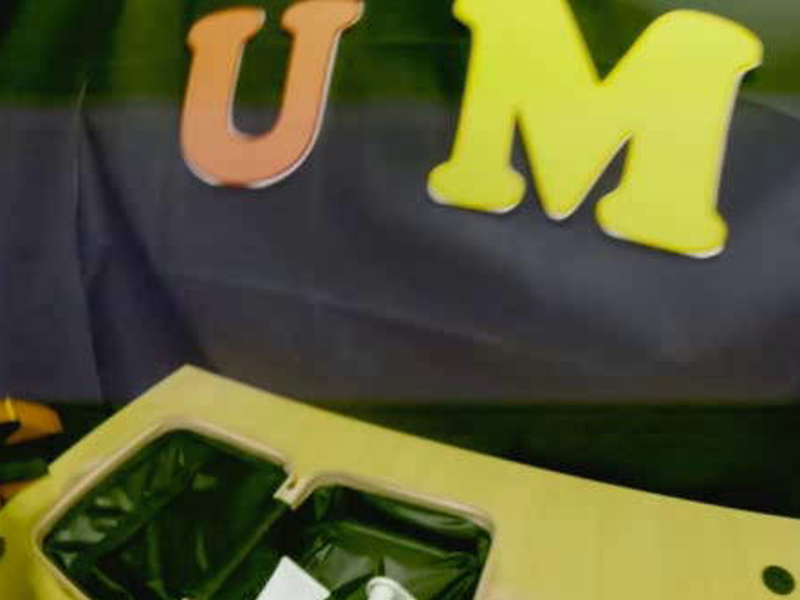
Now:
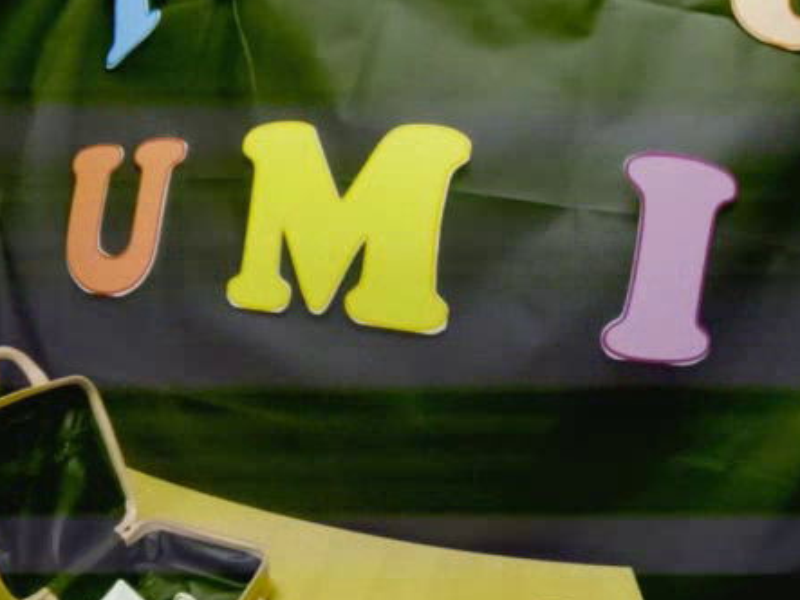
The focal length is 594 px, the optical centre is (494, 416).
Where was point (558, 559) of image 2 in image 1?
[783, 514]
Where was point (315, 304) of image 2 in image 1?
[556, 206]
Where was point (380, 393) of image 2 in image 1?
[636, 305]
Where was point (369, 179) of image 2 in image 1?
[638, 64]
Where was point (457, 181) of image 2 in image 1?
[745, 85]
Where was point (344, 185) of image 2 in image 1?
[603, 66]
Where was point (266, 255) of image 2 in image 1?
[490, 140]
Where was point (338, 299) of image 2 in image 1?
[589, 203]
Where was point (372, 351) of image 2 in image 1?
[625, 271]
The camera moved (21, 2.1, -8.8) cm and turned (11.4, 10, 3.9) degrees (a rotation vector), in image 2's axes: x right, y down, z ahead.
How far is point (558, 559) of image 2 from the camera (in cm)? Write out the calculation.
In image 1: (783, 514)
Lens distortion: too large to triangulate
Depth by eye: about 94.2 cm
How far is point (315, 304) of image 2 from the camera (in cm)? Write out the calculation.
In image 1: (556, 206)
Lens distortion: too large to triangulate
Depth by eye: about 82.3 cm
